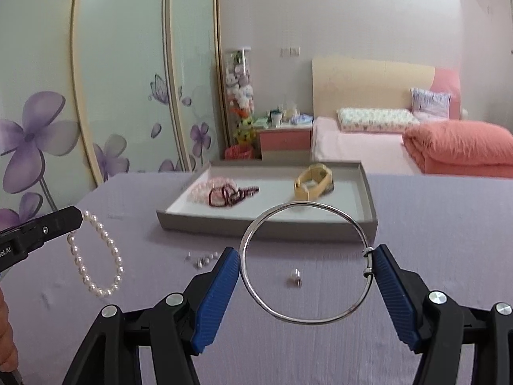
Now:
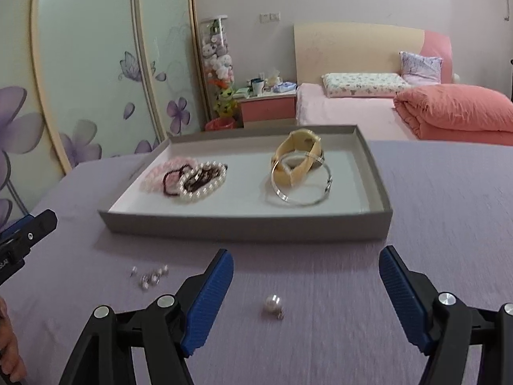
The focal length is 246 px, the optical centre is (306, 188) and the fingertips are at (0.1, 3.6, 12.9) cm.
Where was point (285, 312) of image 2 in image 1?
[302, 283]
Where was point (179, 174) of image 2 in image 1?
[222, 191]
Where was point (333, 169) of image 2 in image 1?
[339, 195]
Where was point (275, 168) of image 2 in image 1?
[296, 192]
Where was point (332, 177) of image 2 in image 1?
[339, 198]
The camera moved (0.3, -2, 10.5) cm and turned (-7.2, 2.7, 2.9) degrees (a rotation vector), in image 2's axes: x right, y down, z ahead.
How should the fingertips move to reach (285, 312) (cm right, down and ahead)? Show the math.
Match in image 1: (302, 283)
Lens distortion: too large to triangulate
Estimated depth ≈ 16.5 cm
Right of the camera ≈ -1.6 cm
Down from the camera ≈ 9.2 cm
From the fingertips = (right, down, depth) − fingertips = (-1.6, 9.2, 16.5) − (0.1, 3.6, 12.9) = (-1.7, 5.6, 3.6) cm
Between the fingers? no
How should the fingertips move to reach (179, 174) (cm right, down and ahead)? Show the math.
Match in image 1: (222, 191)
Lens distortion: too large to triangulate
Estimated depth ≈ 30.8 cm
Right of the camera ≈ -17.7 cm
Down from the camera ≈ -1.8 cm
From the fingertips = (right, down, depth) − fingertips = (-17.7, -1.8, 30.8) − (0.1, 3.6, 12.9) = (-17.8, -5.4, 17.9) cm
Between the fingers? no
